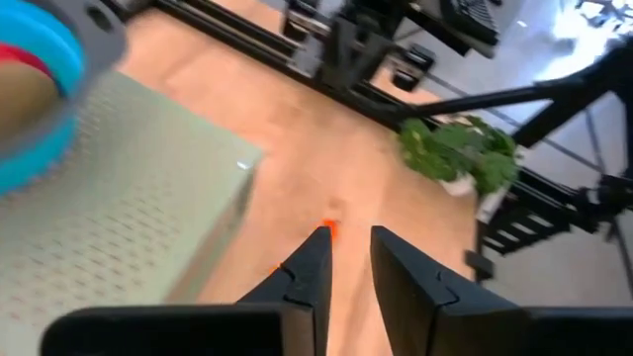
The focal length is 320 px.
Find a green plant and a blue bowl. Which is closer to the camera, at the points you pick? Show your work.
Green plant: at (460, 152), depth ≈ 54.6 cm
Blue bowl: at (40, 110), depth ≈ 22.0 cm
Comparison: 22.0 < 54.6
Closer to the camera: blue bowl
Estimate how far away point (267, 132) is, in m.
0.544
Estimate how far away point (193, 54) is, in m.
0.577
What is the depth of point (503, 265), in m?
1.659
